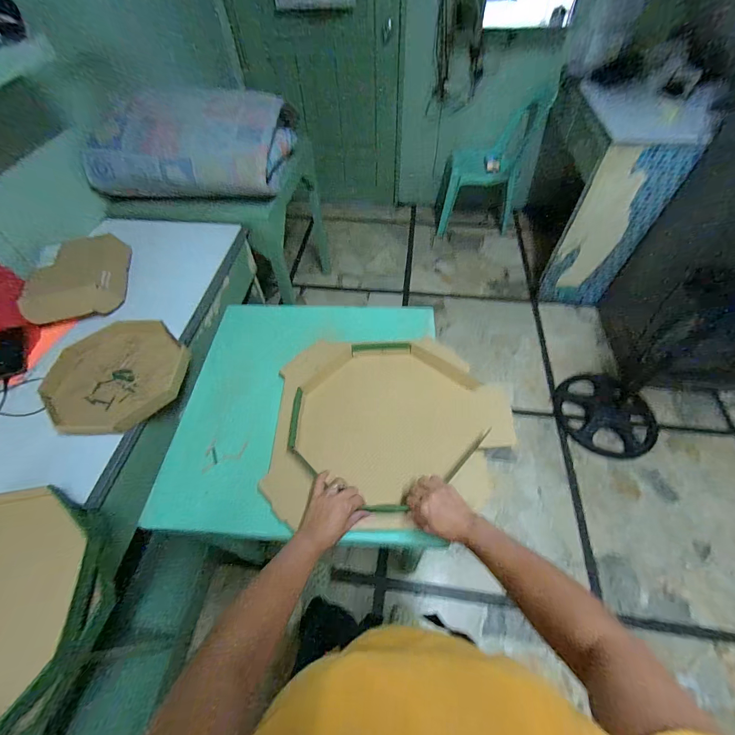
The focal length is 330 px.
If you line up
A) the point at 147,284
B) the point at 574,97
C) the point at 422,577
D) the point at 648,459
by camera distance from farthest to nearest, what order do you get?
the point at 574,97 → the point at 648,459 → the point at 422,577 → the point at 147,284

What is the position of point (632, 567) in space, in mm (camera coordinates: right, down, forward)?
(898, 677, 1136)

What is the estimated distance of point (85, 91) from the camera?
3.229 ft

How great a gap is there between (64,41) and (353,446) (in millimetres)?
1301

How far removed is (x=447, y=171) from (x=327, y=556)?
227.2cm

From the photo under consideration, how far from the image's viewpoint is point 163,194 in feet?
3.85

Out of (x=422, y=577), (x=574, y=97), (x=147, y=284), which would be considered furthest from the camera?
(x=574, y=97)

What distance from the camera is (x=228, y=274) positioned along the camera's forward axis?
1.08 m

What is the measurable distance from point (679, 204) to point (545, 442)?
47.08 inches

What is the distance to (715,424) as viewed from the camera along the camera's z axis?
4.759ft

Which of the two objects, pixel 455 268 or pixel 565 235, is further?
pixel 455 268

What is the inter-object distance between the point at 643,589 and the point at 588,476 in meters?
0.37

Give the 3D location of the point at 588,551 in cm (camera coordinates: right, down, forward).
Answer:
(78.1, 65.1, 118.3)

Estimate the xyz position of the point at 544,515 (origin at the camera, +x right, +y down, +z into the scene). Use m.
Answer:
(0.663, 0.555, 1.255)

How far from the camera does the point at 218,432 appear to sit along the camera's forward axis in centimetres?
75.3

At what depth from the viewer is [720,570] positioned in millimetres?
1122

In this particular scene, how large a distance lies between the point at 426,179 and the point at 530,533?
2.13 meters

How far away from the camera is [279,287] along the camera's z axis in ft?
4.56

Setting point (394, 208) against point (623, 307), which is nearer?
point (623, 307)

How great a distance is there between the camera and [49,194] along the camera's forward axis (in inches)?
39.56

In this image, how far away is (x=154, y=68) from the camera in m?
1.10

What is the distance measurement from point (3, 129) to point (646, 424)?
2.35m
